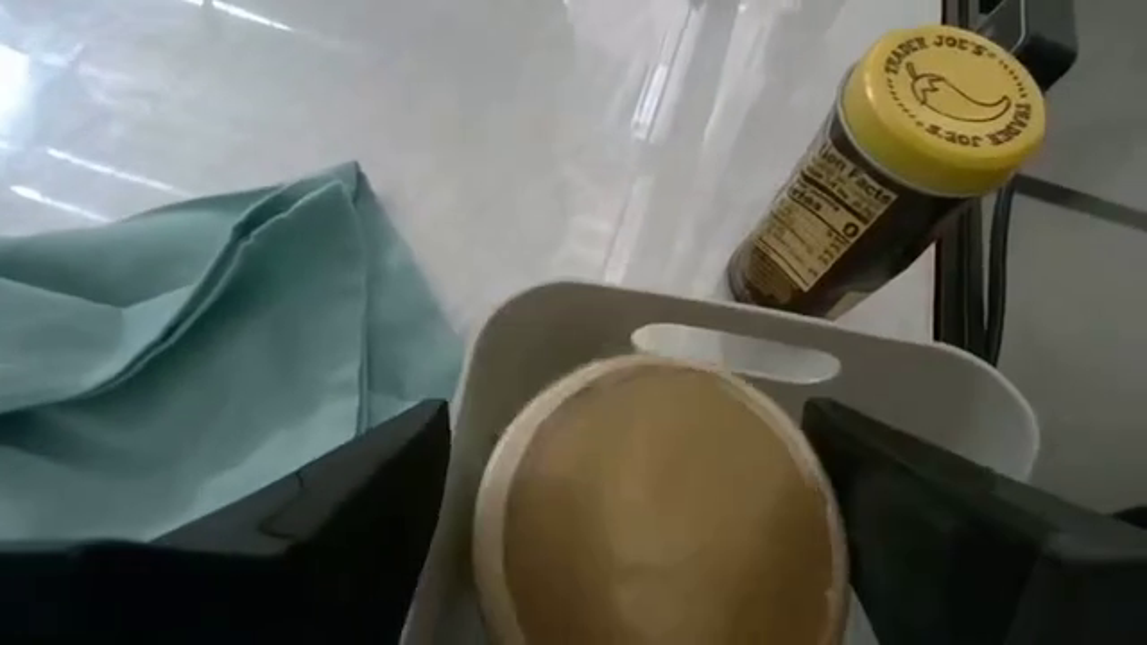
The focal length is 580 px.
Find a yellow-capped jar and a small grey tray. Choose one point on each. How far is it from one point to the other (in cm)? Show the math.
Yellow-capped jar: pixel (896, 171), depth ~ 14.9 cm
Small grey tray: pixel (536, 323), depth ~ 15.0 cm
Offset across the image ~ 10.1 cm
Depth offset = 15.0 - 14.9 = 0.1 cm
Total distance = sqrt(offset across the image**2 + depth offset**2) = sqrt(10.1**2 + 0.1**2) = 10.1 cm
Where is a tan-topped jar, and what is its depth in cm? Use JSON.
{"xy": [655, 511], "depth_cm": 8.8}
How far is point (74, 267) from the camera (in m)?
0.202
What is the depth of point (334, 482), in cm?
7.1
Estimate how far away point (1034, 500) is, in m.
0.067
